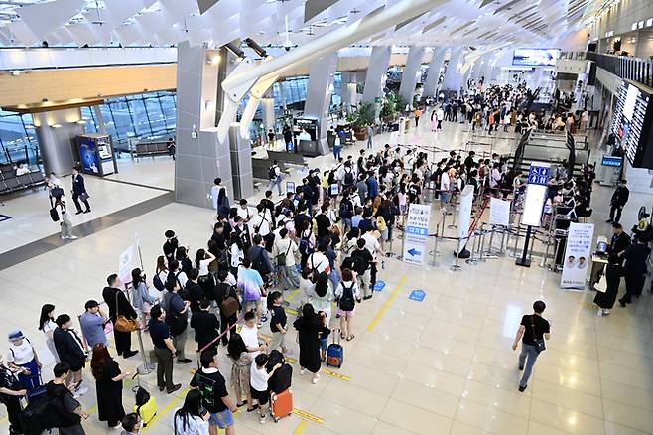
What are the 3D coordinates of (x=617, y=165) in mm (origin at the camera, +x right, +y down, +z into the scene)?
(10282, -1839, 15922)

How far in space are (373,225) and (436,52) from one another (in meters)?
34.2

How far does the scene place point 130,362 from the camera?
24.1 feet

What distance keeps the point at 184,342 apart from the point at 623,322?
7.83 m

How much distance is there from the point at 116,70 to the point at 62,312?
47.5 feet

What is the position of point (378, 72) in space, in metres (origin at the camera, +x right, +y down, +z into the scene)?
(3.38, -9.37, 29.28)

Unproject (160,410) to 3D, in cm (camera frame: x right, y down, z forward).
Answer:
(-232, 269, 630)

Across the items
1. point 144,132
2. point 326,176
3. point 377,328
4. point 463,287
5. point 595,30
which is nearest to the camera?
point 377,328

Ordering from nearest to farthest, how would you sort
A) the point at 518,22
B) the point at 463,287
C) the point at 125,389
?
the point at 125,389 < the point at 463,287 < the point at 518,22

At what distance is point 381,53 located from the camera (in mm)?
28625

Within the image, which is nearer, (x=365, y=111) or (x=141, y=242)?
(x=141, y=242)

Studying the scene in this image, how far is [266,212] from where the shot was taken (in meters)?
10.1

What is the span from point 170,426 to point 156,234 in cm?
756

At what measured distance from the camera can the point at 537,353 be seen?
6.45 m

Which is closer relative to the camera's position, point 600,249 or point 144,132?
point 600,249

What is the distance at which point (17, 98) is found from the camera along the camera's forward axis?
15742 millimetres

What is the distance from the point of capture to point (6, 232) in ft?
43.0

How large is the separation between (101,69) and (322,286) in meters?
17.2

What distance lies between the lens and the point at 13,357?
5938mm

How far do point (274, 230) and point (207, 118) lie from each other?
651 cm

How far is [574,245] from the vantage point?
30.0 feet

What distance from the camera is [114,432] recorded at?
235 inches
